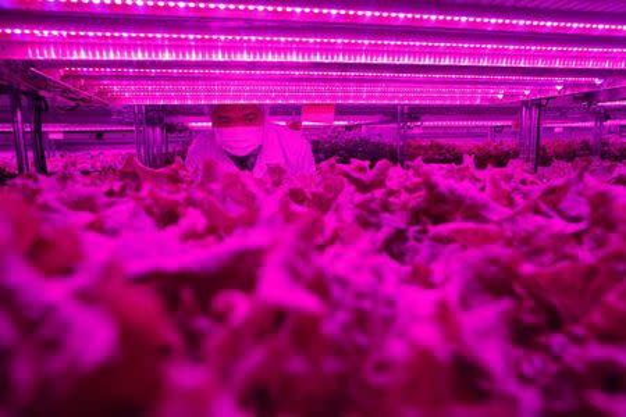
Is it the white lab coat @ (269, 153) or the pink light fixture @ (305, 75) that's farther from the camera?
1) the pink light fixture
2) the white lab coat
2) the white lab coat
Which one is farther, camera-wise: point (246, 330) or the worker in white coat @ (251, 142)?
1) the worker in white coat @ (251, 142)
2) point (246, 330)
1) the worker in white coat @ (251, 142)
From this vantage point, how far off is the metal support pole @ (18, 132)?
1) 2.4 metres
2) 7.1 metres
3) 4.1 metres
1) 2.4 metres
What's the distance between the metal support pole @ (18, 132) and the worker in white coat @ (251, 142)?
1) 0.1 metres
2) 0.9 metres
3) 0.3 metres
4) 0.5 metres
2) 0.9 metres
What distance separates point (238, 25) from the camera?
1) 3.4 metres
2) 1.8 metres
2) 1.8 metres
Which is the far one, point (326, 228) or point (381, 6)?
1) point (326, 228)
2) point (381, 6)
2) point (381, 6)
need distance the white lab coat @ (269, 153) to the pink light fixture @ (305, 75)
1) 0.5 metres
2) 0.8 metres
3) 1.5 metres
1) 0.5 metres
